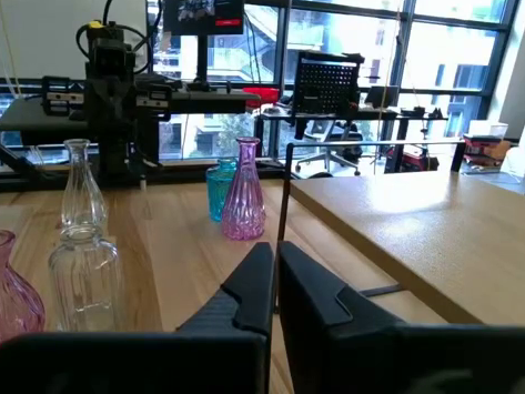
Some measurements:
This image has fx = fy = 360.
How deep is the pink vase at pixel (244,209) relative to the fingertips, in the gripper's pointing direction?
389 mm

For the pink vase at pixel (244,209), what's the left/right correction for the gripper?
left: 5 mm

